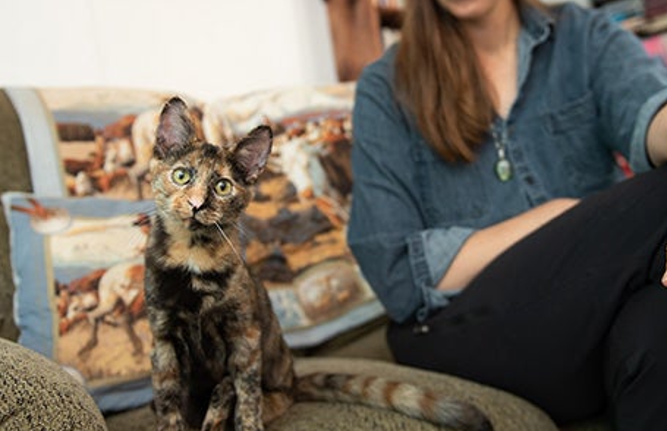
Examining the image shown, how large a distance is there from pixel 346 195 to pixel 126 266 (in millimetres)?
586

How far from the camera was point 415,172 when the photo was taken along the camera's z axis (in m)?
1.22

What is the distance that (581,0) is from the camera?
3641mm

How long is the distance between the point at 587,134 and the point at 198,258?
794 mm

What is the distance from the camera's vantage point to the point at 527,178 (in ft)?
3.91

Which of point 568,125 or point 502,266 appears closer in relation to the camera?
point 502,266

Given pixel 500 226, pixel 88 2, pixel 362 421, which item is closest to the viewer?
pixel 362 421

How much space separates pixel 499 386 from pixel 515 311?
0.49 ft

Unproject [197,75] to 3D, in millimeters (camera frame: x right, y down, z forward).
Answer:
(-478, -492, 2399)

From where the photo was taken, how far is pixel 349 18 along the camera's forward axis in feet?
8.99

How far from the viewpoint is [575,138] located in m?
1.20

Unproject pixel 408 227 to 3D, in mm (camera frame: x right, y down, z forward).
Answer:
(124, 20, 1132)

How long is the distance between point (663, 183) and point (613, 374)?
0.79ft

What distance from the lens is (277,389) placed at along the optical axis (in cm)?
89

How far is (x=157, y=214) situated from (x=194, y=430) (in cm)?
32

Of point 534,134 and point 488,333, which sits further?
point 534,134

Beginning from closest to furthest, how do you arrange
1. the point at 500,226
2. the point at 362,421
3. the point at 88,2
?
the point at 362,421 < the point at 500,226 < the point at 88,2

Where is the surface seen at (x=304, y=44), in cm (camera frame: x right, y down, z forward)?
(-12, -69, 275)

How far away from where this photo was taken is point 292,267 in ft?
4.83

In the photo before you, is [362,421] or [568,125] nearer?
[362,421]

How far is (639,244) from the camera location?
824 millimetres

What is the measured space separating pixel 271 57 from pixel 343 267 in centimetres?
133

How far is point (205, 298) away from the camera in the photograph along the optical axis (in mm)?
687
